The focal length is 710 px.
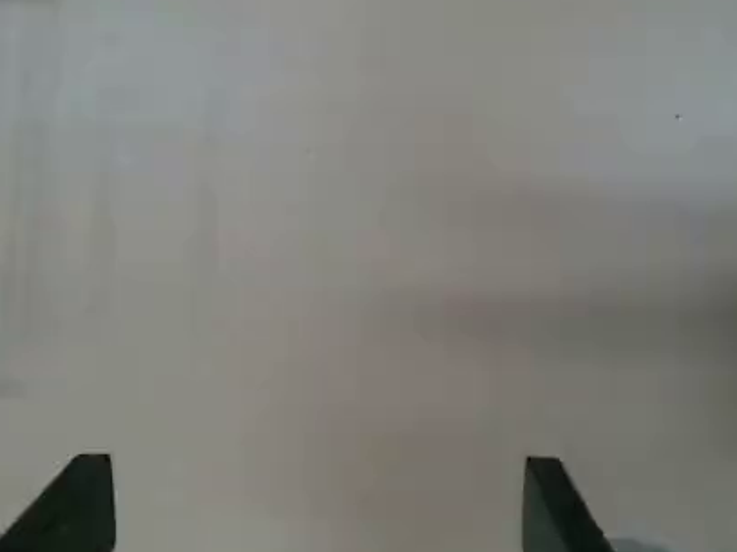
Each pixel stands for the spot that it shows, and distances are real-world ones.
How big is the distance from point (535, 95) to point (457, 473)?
0.327 m

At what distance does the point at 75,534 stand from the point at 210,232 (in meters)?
0.462

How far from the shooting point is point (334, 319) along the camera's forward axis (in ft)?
1.938

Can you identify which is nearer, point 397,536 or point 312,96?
point 312,96

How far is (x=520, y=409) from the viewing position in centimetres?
61.0

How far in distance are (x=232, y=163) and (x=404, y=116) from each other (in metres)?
0.144

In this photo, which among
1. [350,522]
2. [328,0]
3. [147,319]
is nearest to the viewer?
[328,0]

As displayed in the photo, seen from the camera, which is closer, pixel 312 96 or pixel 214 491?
pixel 312 96

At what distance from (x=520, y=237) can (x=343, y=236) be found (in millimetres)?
146

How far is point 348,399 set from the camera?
1.982ft

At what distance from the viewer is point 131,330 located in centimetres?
58.8

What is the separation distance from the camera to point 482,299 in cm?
59.1

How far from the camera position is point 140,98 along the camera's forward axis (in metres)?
0.551

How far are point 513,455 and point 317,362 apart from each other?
18.8cm

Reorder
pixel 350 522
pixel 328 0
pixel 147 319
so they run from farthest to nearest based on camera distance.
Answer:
pixel 350 522
pixel 147 319
pixel 328 0

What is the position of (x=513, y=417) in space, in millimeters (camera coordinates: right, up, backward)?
(124, -121, -611)

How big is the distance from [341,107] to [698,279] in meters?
0.331

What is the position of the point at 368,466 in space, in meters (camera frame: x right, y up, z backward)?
(0.000, -0.164, -0.616)

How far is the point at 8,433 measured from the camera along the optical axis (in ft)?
1.978

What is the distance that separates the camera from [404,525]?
2.059ft

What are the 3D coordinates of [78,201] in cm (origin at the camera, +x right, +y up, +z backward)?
(-23.6, 6.1, -56.6)

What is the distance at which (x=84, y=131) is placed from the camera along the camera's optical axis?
555 millimetres

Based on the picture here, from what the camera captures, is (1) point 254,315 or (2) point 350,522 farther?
(2) point 350,522
